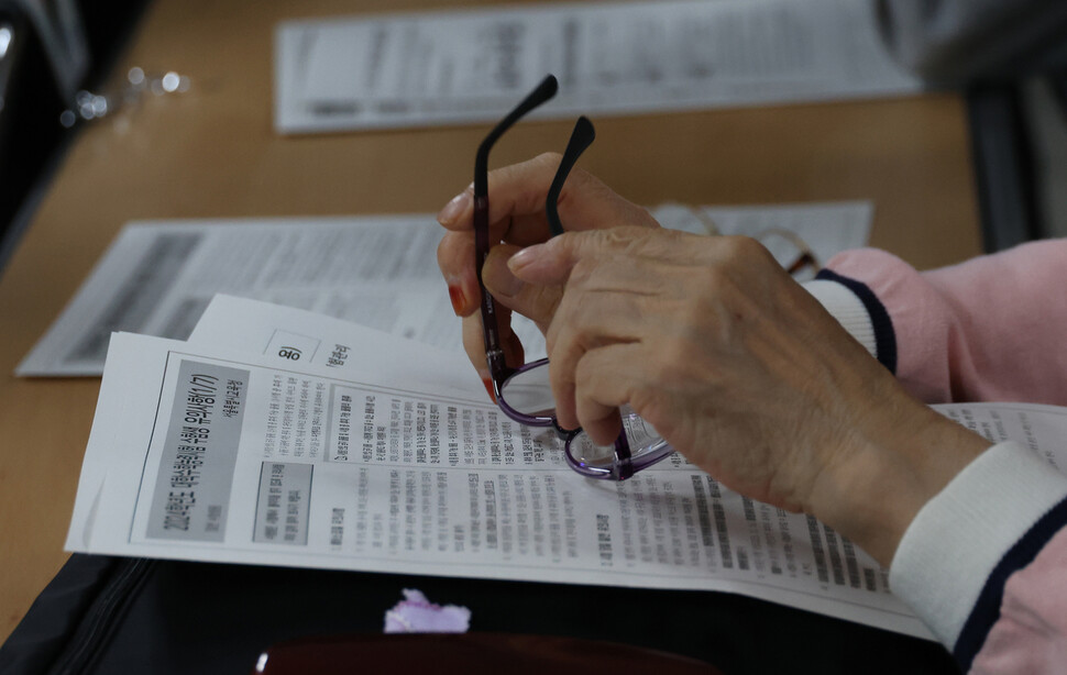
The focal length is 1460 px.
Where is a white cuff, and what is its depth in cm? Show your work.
Location: (845, 310)
Edge pixels: (816, 279), (877, 357)
Apparent size = √((877 − 816)² + (357 − 279)²) = 99 px
Actual size ≈ 3.2 cm
Distance = focal length × actual size / apparent size = 1460 × 3.2 / 99 = 47.2 cm
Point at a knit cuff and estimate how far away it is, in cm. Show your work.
Location: (857, 313)
Edge pixels: (818, 273), (895, 372)
Apparent size = √((895 − 818)² + (372 − 273)²) = 125 px
Actual size ≈ 4.1 cm
Distance = focal length × actual size / apparent size = 1460 × 4.1 / 125 = 47.9 cm
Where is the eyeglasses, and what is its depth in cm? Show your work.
Location: (534, 378)
Edge pixels: (501, 121), (586, 474)
Apparent size = √((586 − 501)² + (474 − 121)²) = 363 px
Actual size ≈ 11.1 cm
Distance = focal length × actual size / apparent size = 1460 × 11.1 / 363 = 44.6 cm
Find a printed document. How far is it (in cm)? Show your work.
Location: (333, 274)
Edge pixels: (56, 320), (868, 214)
Apparent size = √((868 − 56)² + (320 − 214)²) = 819 px
Actual size ≈ 34.4 cm
Distance = focal length × actual size / apparent size = 1460 × 34.4 / 819 = 61.3 cm
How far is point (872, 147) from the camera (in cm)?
67.9
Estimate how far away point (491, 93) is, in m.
0.737
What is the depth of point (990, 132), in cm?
67.5
